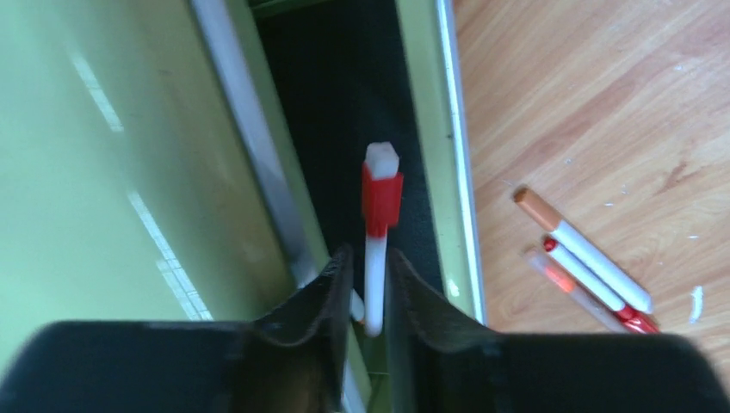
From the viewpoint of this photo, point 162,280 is 100 mm away.
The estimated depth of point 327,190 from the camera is 254 mm.
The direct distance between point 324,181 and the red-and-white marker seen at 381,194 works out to 133 mm.
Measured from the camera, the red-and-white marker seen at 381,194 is 124 mm away.
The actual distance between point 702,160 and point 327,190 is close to 223 mm.
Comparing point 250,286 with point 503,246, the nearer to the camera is point 250,286.
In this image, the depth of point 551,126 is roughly 221 mm.
